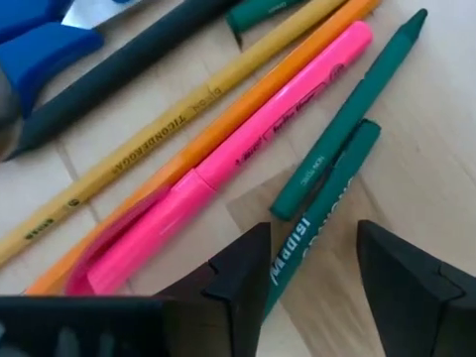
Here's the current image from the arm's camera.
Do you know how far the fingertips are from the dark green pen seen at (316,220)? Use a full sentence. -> Measured at the fingertips, my distance to the dark green pen seen at (316,220) is 0.7 cm.
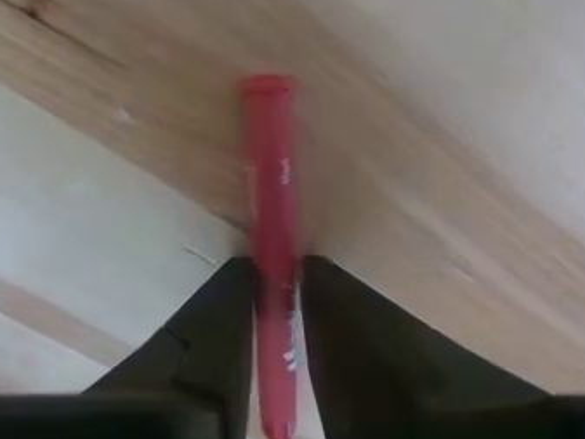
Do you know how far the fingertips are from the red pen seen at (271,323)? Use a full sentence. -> Measured at the fingertips, my distance to the red pen seen at (271,323) is 0.9 cm.
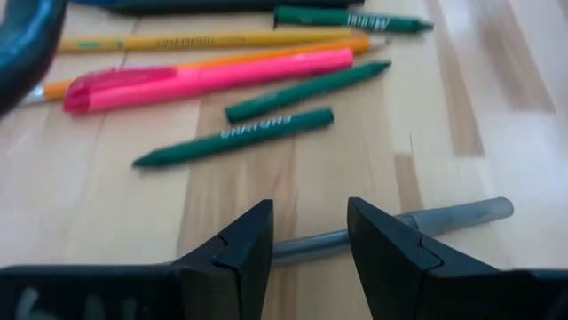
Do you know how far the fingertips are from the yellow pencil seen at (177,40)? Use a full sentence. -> Measured at the fingertips, my distance to the yellow pencil seen at (177,40) is 10.4 cm.
